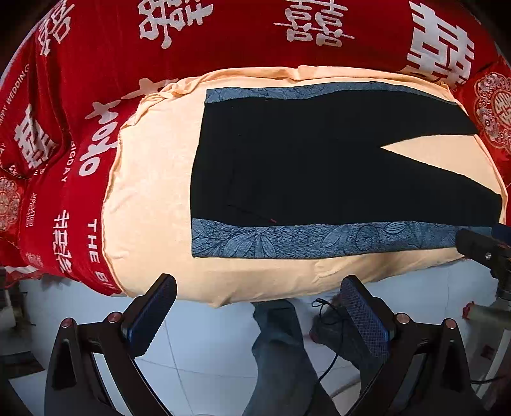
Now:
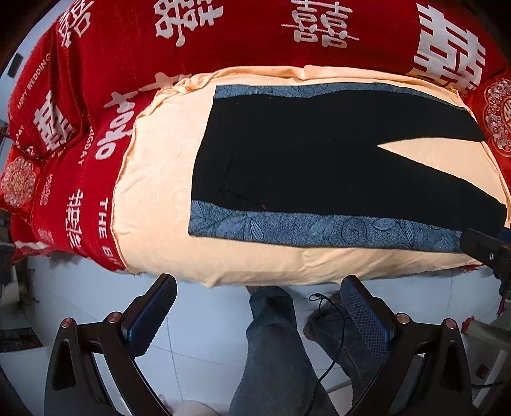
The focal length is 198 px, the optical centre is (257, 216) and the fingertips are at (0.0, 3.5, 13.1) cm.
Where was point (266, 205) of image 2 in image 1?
[275, 218]
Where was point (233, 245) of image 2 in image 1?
[243, 263]
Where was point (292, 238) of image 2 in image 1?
[306, 251]
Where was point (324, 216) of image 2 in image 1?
[338, 226]
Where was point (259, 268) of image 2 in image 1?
[271, 284]
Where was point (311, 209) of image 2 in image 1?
[322, 220]
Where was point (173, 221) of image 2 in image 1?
[173, 242]
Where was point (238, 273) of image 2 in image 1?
[248, 291]
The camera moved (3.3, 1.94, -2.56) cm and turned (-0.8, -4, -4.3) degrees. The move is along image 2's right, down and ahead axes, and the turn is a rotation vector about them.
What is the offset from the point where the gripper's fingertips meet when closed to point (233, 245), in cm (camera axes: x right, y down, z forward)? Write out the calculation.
In image 1: (243, 263)
Lens distortion: small
With the camera's turn undone = (243, 263) rotated by (0.8, 4, 4.3) degrees = (253, 259)
Parallax in x = 253 - 233 = 20 px
Pixels from centre = 253 - 257 = -4 px
Depth = (focal length * move right - pixels from centre * move ahead) / parallax = (198 * 3.3 - (-4) * (-2.56)) / 20 = (653.4 - 10.24) / 20 = 643.16 / 20 = 32.2 cm
Right of the camera = (x - centre x) * depth / focal length = (233 - 257) * 32.2 / 198 = -3.9 cm
Down from the camera = (y - centre y) * depth / focal length = (245 - 216) * 32.2 / 198 = 4.7 cm
Offset = (right, down, depth) - fingertips = (-3.9, 4.7, 32.2) - (0.0, 3.5, 13.1) = (-3.9, 1.2, 19.1) cm
Is that point where the fingertips would close? no
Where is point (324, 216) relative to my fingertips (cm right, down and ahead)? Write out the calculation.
In image 1: (338, 226)
Lens distortion: small
With the camera's turn undone = (338, 226) rotated by (0.8, 4, 4.3) degrees = (354, 230)
Parallax in x = 354 - 324 = 30 px
Pixels from centre = 354 - 257 = 97 px
Depth = (focal length * move right - pixels from centre * move ahead) / parallax = (198 * 3.3 - 97 * (-2.56)) / 30 = (653.4 - (-248.32)) / 30 = 901.72 / 30 = 30.1 cm
Right of the camera ≈ 10.6 cm
Down from the camera ≈ 0.0 cm
Offset = (right, down, depth) - fingertips = (10.6, 0.0, 30.1) - (0.0, 3.5, 13.1) = (10.6, -3.5, 17.0) cm
Is that point where the fingertips would close? no
